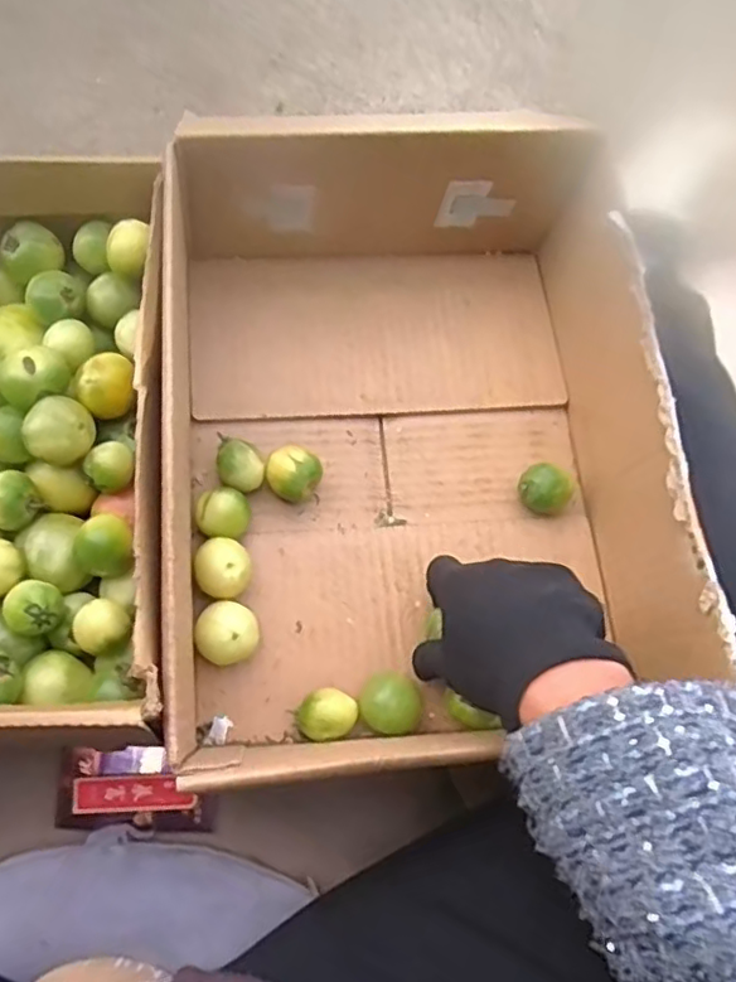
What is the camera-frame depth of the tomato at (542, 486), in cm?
47.2
